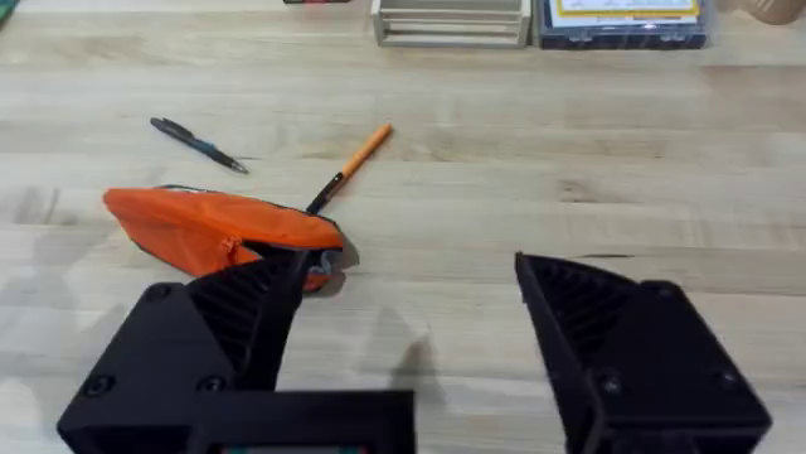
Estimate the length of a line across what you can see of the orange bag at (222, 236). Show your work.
Real size ≈ 20.6 cm
Edge pixels: (119, 220), (331, 254)
Size in the image = √((331 - 119)² + (254 - 220)²) = 215 px
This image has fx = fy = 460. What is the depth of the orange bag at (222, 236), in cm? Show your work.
Depth = focal length × real size / size in the image = 460 × 20.6 / 215 = 44.1 cm
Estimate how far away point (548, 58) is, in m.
0.559
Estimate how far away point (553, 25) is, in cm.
53.2
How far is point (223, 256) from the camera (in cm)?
39.6
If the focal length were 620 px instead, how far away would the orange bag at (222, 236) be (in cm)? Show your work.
Depth = focal length × real size / size in the image = 620 × 20.6 / 215 = 59.4 cm
